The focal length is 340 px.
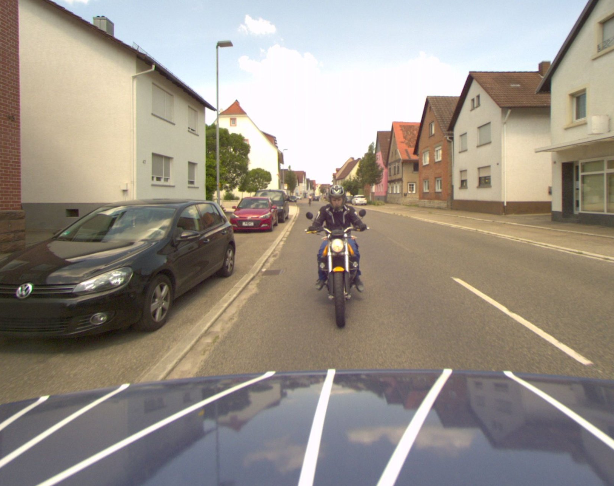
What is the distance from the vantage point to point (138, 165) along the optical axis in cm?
1378

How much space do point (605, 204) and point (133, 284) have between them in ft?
49.1

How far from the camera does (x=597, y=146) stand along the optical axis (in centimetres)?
1106

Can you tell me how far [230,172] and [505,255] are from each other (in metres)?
21.0

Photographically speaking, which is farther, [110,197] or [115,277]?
[110,197]

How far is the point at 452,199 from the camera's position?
27.2m

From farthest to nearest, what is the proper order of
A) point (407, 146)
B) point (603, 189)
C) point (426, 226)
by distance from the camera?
1. point (407, 146)
2. point (426, 226)
3. point (603, 189)

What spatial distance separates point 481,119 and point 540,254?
1586 cm

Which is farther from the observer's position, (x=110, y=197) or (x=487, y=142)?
(x=487, y=142)

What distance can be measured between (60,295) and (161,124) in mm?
13885

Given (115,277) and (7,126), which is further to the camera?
(7,126)

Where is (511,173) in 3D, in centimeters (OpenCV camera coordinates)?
(1194, -401, 1872)

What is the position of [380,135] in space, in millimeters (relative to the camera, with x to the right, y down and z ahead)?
(12469, -18188, 55307)

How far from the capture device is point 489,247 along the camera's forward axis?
32.7 feet

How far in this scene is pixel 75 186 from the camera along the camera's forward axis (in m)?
13.7

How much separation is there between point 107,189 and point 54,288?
38.4 feet

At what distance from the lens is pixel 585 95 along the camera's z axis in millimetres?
12221

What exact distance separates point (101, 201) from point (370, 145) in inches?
1580

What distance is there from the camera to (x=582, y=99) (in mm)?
12662

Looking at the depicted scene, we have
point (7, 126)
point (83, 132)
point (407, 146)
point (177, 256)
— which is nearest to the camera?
point (177, 256)

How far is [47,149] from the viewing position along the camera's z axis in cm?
1355

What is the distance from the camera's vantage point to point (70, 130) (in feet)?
44.0

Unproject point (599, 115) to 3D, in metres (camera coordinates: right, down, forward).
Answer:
(10.84, -4.70, 11.40)
